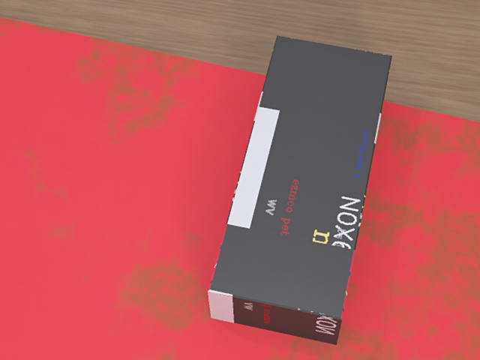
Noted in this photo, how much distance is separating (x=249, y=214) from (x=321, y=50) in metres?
0.11

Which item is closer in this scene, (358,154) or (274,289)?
(274,289)

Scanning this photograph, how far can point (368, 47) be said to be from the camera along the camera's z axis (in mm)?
575

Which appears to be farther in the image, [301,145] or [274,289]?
[301,145]

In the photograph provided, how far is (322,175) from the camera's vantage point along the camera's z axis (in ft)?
1.58

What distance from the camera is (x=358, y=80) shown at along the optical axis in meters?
0.51

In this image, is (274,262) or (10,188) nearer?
(274,262)

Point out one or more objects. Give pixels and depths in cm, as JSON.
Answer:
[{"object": "box", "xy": [301, 191], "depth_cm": 47.8}]

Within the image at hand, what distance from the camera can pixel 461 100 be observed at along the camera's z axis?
1.816 feet

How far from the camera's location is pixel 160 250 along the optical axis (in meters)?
0.51

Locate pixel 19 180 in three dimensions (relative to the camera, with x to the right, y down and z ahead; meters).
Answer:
(-0.128, 0.000, 0.528)

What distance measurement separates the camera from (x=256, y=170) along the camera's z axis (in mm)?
485

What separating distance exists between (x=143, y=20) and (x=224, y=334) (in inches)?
8.69

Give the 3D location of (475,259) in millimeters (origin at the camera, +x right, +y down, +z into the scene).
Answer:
(129, 44, 499)

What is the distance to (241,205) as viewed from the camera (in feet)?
1.56

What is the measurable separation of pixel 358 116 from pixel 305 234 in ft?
0.26

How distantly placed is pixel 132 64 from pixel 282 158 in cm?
13.4

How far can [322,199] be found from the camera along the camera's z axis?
0.48 meters
